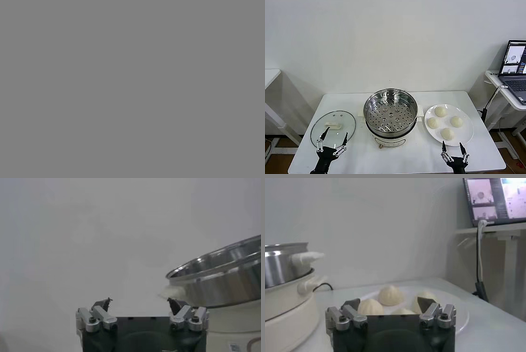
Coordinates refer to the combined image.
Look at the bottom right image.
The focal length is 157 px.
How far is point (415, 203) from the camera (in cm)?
74.9
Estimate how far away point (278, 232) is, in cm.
66.9
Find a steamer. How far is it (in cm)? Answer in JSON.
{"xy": [269, 267], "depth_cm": 29.1}
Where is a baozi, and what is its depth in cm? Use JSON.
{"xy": [391, 294], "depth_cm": 50.8}
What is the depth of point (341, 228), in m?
0.710
